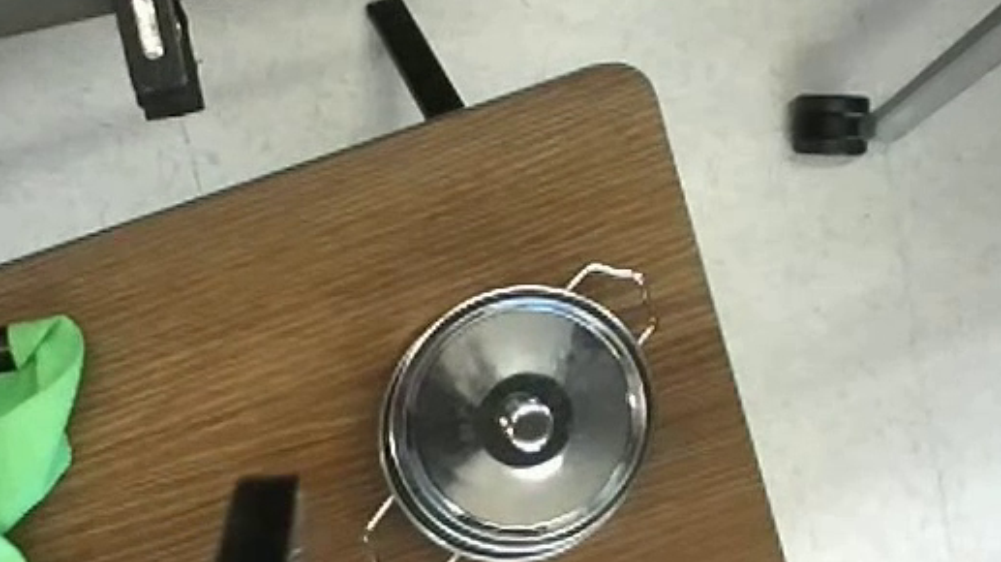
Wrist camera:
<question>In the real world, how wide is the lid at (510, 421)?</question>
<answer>9.7 cm</answer>
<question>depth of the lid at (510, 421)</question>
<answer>51.6 cm</answer>
